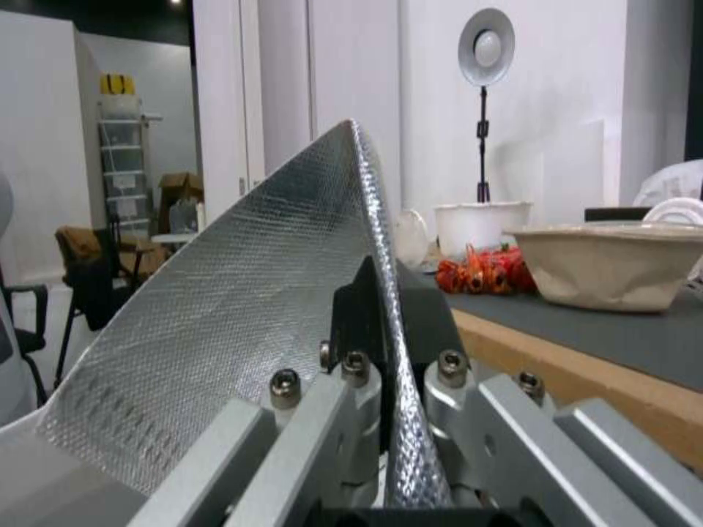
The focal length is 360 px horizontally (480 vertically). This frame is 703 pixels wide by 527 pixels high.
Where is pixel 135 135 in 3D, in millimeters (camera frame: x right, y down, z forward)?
(-2132, -962, 3446)

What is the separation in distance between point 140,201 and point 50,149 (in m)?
0.798

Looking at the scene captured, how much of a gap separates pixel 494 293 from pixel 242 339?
380 mm

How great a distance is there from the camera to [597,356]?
270 mm

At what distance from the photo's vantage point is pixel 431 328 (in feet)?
0.360

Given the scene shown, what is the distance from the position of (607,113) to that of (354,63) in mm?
959

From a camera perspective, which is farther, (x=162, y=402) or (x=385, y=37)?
(x=385, y=37)

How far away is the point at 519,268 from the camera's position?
0.485 metres

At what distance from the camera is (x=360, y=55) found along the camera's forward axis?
4.910 feet

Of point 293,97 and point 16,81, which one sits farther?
point 16,81

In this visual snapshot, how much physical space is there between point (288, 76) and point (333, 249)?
1348mm

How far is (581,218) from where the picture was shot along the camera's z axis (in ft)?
2.829

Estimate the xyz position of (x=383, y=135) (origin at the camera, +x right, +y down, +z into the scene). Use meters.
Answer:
(0.127, -0.424, 1.535)

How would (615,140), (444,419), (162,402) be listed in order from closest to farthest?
1. (444,419)
2. (162,402)
3. (615,140)

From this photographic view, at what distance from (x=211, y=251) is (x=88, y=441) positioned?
0.268 feet

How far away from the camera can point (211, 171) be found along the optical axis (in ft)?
4.448

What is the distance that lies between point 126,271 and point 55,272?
0.737 meters

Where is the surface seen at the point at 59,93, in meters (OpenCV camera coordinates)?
(-2.357, -1.041, 2.815)

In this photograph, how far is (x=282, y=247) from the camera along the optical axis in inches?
6.95

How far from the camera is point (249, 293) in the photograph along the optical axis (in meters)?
0.177

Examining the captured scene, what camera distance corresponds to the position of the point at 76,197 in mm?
2883

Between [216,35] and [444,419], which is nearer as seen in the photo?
[444,419]

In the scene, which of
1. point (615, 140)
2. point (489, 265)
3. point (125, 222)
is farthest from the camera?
point (125, 222)
